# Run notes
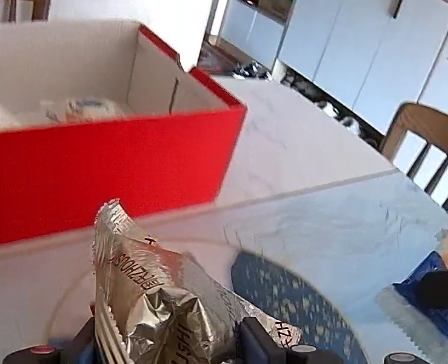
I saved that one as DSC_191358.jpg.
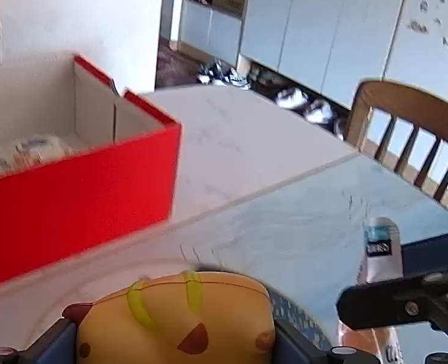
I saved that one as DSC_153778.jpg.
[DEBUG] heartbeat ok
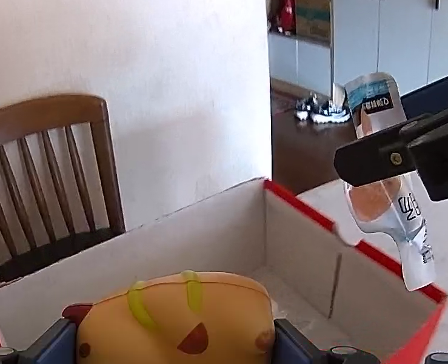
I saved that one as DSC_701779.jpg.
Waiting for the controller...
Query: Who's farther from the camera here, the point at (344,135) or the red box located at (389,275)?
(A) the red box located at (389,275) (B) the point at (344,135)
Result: (B) the point at (344,135)
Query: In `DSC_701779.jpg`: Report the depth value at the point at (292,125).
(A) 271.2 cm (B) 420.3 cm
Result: (A) 271.2 cm
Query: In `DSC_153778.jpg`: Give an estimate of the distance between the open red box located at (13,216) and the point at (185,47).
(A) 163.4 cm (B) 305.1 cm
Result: (B) 305.1 cm
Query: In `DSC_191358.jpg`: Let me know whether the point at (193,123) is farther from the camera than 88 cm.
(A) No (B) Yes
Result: (A) No
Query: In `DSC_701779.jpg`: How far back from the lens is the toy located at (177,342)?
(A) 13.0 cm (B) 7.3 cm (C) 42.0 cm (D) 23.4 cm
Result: (A) 13.0 cm
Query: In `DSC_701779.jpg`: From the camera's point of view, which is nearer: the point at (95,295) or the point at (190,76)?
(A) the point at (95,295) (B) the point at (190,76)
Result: (A) the point at (95,295)
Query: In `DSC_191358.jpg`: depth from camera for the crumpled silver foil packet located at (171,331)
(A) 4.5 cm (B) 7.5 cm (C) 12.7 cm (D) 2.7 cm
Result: (C) 12.7 cm
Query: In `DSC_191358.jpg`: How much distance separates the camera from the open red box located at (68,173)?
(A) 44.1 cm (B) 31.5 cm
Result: (B) 31.5 cm
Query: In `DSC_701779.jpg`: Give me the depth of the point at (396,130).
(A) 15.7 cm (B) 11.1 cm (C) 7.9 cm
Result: (A) 15.7 cm
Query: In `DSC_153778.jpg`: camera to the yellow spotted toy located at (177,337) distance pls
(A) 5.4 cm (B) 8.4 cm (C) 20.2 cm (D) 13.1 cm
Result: (D) 13.1 cm
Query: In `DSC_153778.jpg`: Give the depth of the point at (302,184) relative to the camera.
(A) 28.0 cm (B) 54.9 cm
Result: (B) 54.9 cm
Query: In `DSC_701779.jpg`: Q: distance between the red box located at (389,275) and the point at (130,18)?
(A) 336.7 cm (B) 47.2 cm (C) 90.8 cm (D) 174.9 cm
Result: (C) 90.8 cm
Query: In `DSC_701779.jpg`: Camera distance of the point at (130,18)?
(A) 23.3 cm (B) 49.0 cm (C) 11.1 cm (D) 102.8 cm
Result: (D) 102.8 cm
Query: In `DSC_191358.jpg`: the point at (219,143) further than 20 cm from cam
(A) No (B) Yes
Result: (B) Yes
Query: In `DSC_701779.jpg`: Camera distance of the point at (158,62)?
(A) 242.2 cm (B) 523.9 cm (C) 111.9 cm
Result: (C) 111.9 cm
